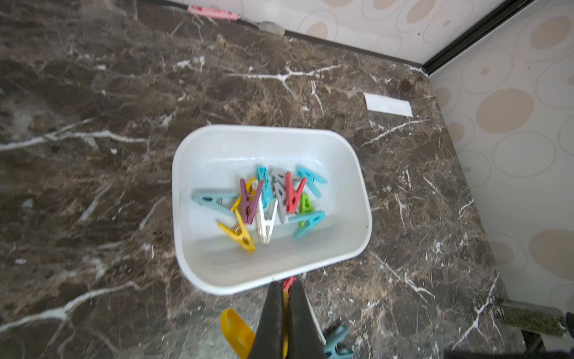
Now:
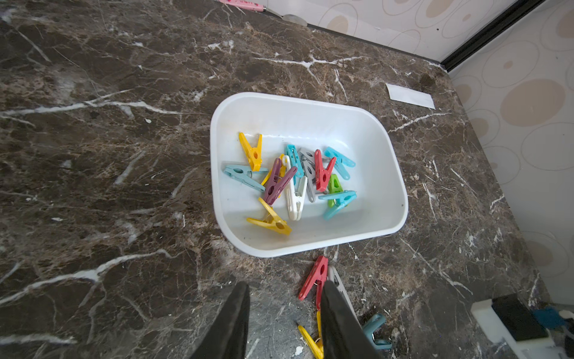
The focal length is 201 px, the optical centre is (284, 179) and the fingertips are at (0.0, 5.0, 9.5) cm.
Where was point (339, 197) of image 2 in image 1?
[308, 219]
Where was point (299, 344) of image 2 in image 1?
out of view
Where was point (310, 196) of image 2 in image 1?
[280, 217]
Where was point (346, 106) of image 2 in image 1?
[316, 129]
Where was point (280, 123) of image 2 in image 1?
[251, 148]
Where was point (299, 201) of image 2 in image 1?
[268, 225]
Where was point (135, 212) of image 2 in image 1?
[102, 247]
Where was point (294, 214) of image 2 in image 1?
[263, 238]
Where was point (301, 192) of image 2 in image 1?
[271, 215]
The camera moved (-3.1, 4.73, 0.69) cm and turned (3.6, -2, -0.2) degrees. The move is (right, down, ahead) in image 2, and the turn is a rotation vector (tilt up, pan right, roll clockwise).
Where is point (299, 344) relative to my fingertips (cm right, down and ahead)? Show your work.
In image 1: out of view, so can't triangulate
Estimated depth: about 22.5 cm
Right of the camera: about 1.7 cm
Down from the camera: about 17.3 cm
Offset = (right, down, depth) - fingertips = (1.7, 17.3, 22.5) - (0.0, 5.0, 9.5) = (1.7, 12.3, 13.0) cm
Between the fingers? no
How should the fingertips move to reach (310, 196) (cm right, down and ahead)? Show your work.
In image 1: (280, 217)
Lens distortion: small
With the camera's turn undone = (280, 217) rotated by (-3.6, 2, 0.2) degrees = (287, 230)
Parallax in y = 230 - 196 = 34 px
Pixels from centre = 230 - 179 = 51 px
Depth = (focal length * move down - pixels from centre * move ahead) / parallax = (201 * 4.73 - 51 * 0.69) / 34 = (950.73 - 35.19) / 34 = 915.54 / 34 = 26.9 cm
Right of the camera = (x - centre x) * depth / focal length = (310 - 284) * 26.9 / 201 = 3.5 cm
Down from the camera = (y - centre y) * depth / focal length = (196 - 179) * 26.9 / 201 = 2.3 cm
Offset = (right, down, depth) - fingertips = (3.5, 2.3, 26.9) - (0.0, 5.0, 9.5) = (3.5, -2.7, 17.4) cm
Between the fingers? no
